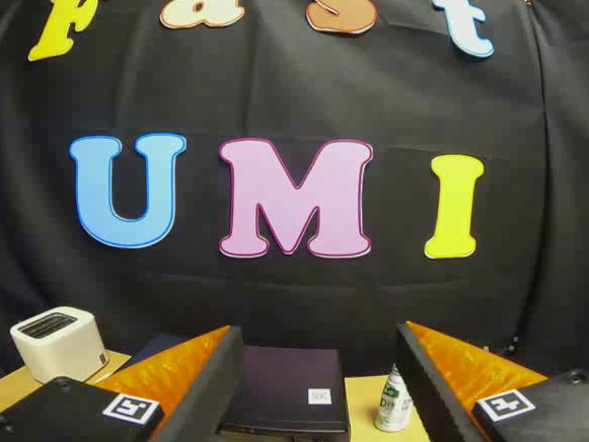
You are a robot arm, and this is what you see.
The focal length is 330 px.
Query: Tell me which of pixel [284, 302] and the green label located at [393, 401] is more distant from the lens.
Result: That would be pixel [284, 302].
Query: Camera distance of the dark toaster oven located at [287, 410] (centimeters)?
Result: Around 36.2cm.
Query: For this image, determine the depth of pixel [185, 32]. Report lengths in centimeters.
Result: Estimated at 73.4cm.
